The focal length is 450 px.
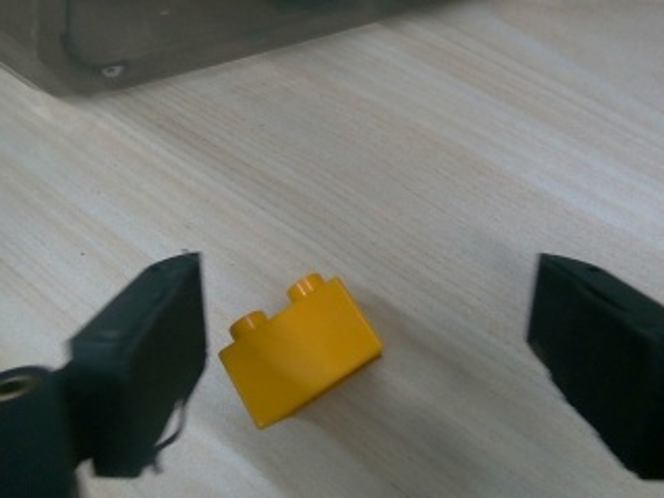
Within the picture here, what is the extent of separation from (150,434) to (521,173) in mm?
120

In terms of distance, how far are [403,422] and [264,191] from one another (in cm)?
7.9

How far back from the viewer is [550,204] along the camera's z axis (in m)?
0.133

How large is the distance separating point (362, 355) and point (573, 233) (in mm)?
76

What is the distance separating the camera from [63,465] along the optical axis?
0.048 metres

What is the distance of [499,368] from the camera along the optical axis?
0.122 metres

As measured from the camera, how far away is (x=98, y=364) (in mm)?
60

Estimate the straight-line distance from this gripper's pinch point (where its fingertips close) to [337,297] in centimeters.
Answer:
1.4

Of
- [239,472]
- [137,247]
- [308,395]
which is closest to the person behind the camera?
[308,395]

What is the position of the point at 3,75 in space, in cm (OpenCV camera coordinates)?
(-12.4, -6.6, 16.8)

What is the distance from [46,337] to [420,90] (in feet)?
0.464

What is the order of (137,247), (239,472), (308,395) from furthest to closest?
(137,247) → (239,472) → (308,395)

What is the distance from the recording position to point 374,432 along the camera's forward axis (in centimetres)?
12.1

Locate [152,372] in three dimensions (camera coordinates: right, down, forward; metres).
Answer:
(-0.028, 0.019, 0.069)

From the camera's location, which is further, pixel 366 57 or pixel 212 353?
pixel 366 57

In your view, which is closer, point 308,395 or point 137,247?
point 308,395

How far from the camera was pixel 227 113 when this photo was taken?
6.00 inches

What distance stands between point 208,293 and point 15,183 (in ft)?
0.272

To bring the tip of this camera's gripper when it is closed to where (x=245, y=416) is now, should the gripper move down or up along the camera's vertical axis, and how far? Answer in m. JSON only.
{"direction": "down", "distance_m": 0.040}

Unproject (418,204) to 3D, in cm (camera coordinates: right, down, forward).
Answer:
(2.6, -1.3, 13.7)

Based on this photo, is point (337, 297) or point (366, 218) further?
point (366, 218)

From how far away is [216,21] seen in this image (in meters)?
0.161

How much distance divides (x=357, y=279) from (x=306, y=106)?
0.200ft

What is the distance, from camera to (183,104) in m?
0.155

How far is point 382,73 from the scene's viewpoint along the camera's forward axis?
0.150 m

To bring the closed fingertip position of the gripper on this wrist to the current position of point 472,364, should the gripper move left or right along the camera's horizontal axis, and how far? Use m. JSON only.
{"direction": "right", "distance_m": 0.030}

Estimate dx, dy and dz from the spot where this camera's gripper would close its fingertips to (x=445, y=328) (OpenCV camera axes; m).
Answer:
(0.024, 0.016, 0.014)
